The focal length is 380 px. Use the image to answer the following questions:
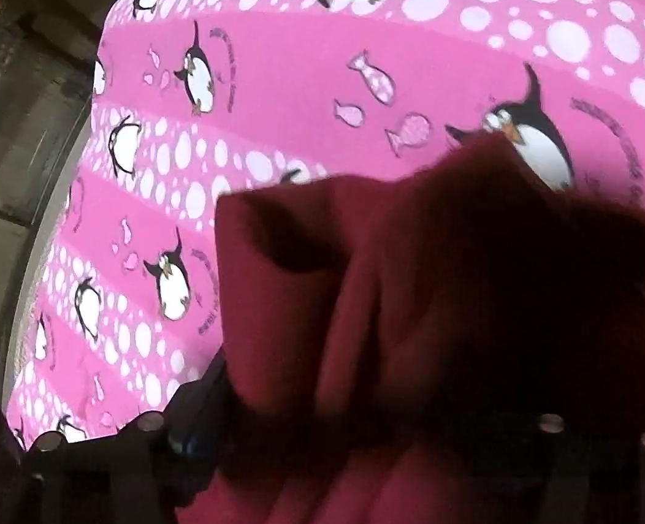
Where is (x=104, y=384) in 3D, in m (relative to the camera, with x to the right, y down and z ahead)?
(-0.185, 0.104, 0.267)

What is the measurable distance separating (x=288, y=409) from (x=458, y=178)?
8.5 centimetres

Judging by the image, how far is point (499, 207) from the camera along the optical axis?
0.351ft

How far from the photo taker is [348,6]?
0.459 feet

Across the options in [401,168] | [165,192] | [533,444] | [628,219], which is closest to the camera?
[533,444]

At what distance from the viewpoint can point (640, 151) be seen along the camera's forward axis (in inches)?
3.52

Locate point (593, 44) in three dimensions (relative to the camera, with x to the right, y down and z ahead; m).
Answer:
(0.104, -0.085, 0.100)

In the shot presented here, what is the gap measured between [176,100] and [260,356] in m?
0.201

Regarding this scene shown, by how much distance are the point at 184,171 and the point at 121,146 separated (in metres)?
0.095

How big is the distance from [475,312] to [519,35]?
4.25 inches

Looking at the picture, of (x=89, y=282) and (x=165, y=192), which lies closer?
(x=165, y=192)

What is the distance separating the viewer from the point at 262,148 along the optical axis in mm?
189

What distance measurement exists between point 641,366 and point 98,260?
0.354 meters

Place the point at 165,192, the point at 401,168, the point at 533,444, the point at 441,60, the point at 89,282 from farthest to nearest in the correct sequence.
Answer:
the point at 89,282 → the point at 165,192 → the point at 401,168 → the point at 441,60 → the point at 533,444

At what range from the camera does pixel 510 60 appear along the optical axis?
113 millimetres

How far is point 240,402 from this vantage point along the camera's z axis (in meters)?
0.101

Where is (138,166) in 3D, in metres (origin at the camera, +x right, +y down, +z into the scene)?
(-0.146, -0.073, 0.264)

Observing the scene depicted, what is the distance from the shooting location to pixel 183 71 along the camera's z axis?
0.699ft

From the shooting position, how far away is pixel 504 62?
11.4 centimetres

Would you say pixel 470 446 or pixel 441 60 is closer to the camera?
pixel 470 446

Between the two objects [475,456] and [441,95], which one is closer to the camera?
[475,456]

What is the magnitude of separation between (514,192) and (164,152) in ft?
0.745

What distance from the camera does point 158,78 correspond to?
0.770 feet
